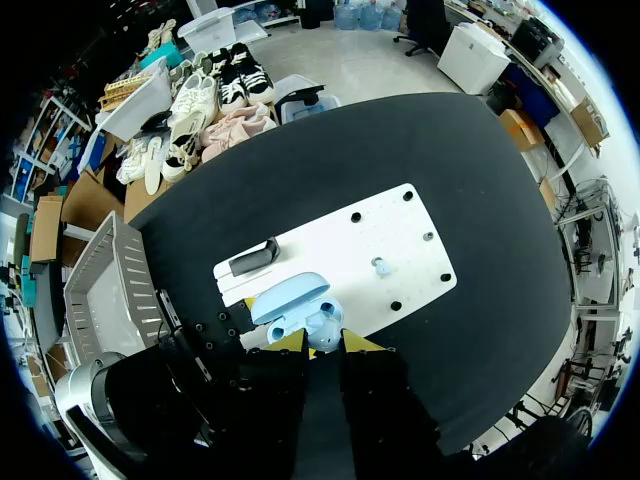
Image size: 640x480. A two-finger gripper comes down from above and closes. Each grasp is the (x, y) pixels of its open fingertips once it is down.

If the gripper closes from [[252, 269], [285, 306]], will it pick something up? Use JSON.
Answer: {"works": false, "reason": "finger_hits_object"}

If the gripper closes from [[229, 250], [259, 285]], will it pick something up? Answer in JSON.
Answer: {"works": true}

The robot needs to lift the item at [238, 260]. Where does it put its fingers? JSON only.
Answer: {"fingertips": [[230, 272], [290, 249]]}

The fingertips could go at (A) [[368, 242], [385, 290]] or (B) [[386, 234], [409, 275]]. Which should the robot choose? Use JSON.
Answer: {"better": "A", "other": "misses"}

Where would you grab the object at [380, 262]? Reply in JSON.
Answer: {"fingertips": [[365, 270], [389, 261]]}

